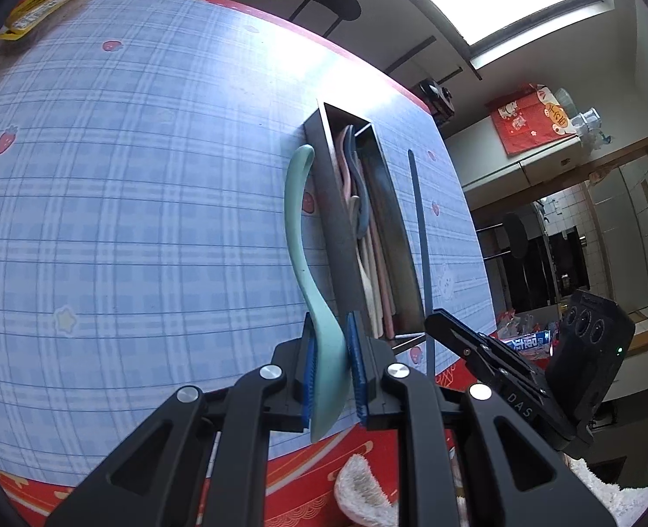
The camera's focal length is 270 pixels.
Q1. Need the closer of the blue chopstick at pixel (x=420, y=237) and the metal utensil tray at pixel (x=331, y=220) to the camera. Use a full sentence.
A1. Of the blue chopstick at pixel (x=420, y=237) and the metal utensil tray at pixel (x=331, y=220), the camera is closer to the metal utensil tray.

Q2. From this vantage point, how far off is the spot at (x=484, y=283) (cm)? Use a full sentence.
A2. In this image, the depth of the spot at (x=484, y=283) is roughly 53.4 centimeters.

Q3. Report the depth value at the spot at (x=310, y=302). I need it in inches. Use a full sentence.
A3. The spot at (x=310, y=302) appears at a camera distance of 4.5 inches.

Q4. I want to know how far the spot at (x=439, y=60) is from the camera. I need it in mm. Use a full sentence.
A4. The camera is separated from the spot at (x=439, y=60) by 1120 millimeters.

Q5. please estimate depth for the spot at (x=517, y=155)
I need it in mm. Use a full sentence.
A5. Relative to the camera, the spot at (x=517, y=155) sits at a depth of 1318 millimeters.

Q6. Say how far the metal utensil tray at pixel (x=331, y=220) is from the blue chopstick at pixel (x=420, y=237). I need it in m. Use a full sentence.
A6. The estimated distance from the blue chopstick at pixel (x=420, y=237) to the metal utensil tray at pixel (x=331, y=220) is 0.195 meters.

